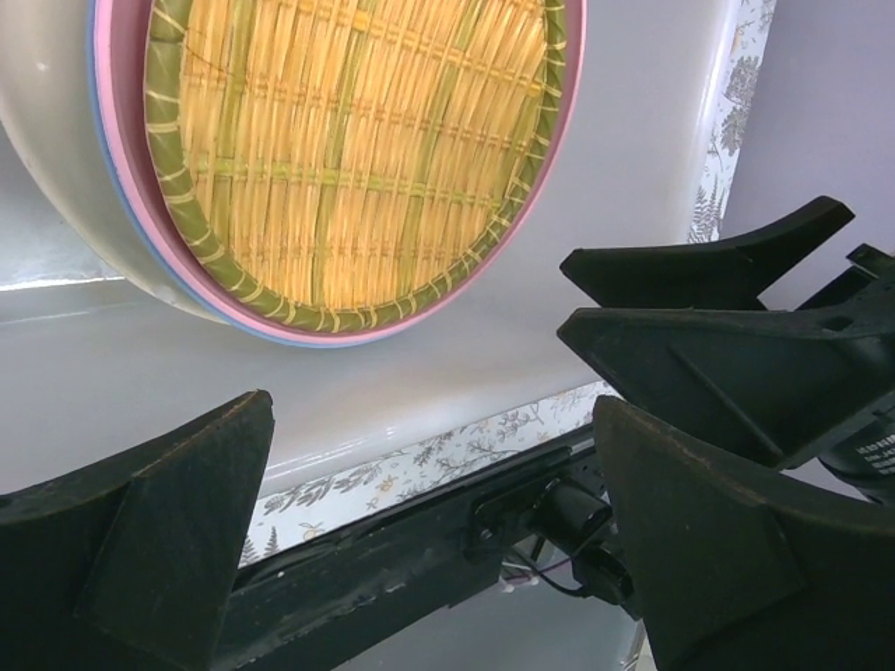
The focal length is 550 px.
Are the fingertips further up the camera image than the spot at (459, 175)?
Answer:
no
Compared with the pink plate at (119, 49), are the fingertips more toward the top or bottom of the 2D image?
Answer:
bottom
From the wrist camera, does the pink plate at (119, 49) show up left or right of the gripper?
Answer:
left
